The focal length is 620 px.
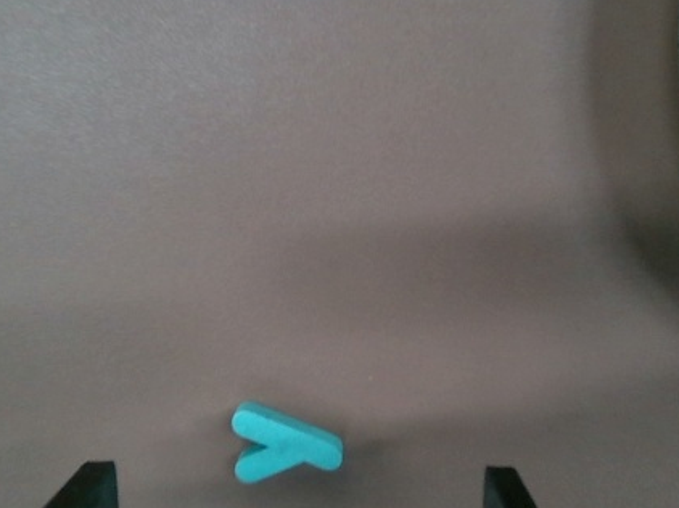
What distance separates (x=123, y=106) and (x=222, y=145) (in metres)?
0.031

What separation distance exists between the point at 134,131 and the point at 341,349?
0.292 feet

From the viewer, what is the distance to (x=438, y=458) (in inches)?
7.61

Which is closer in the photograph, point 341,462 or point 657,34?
point 657,34

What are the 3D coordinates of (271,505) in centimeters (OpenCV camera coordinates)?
(-2.2, 8.0, 19.8)

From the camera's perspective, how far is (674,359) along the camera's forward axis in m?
0.184

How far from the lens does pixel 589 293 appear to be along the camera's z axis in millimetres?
183

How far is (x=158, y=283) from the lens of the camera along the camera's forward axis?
0.618ft

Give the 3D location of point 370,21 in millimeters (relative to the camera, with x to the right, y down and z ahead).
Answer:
(9, -65, 174)

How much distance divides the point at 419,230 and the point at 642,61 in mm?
78

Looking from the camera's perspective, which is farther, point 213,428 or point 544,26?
point 213,428

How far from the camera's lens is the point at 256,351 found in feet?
0.625

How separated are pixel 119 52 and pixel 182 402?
106 millimetres

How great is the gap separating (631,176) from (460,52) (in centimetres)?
6.0

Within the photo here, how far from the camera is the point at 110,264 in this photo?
7.41 inches

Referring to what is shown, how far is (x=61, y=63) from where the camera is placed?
0.588 feet

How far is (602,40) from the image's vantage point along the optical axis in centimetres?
17.1

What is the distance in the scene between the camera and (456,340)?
0.187 meters

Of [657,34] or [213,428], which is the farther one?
[213,428]

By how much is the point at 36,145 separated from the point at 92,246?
0.034 m

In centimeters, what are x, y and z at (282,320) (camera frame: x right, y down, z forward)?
(-1.7, 2.0, 18.9)
